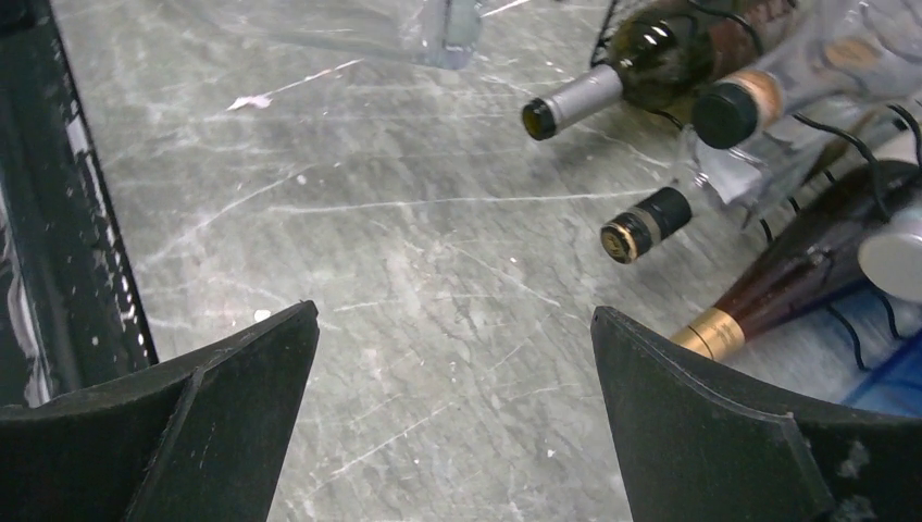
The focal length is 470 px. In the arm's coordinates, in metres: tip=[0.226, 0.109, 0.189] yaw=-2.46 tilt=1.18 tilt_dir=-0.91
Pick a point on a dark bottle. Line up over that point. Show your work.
Dark bottle: at (805, 272)
Where the gripper would land: (451, 368)
Gap right in the picture: about 0.226 m
Gap up in the picture: about 0.056 m
Picture right, in the arm's axes = (cos(yaw), sin(yaw)) = (cos(-2.46), sin(-2.46)) = (-0.777, -0.630)
Picture up, in the arm's axes = (-sin(yaw), cos(yaw)) = (0.630, -0.777)
Move = gap right * picture right + gap up * picture up = 0.226 * (-0.777, -0.630) + 0.056 * (0.630, -0.777) = (-0.140, -0.186) m
Target = tip + move = (0.226, 0.109) + (-0.140, -0.186) = (0.086, -0.077) m
Distance to move = sqrt((-0.140)^2 + (-0.186)^2) = 0.233 m
Already lined up (within 0.02 m)? 0.233 >= 0.02, so no
